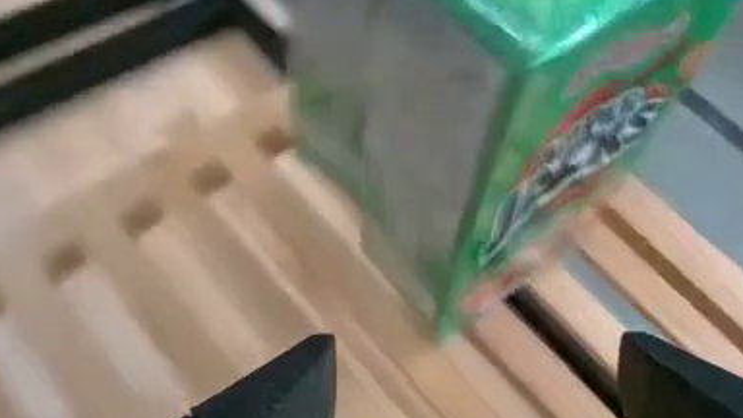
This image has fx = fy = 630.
right shift needed to reach the green cereal box near (550, 4)?
Answer:
yes
Forward gap along the approach axis between gripper tips and the green cereal box near (550, 4) (inches)?
Answer:
approx. 0.7 inches
In the camera's picture, would you move the gripper up or down to point at the green cereal box near (550, 4)?
Answer:
up
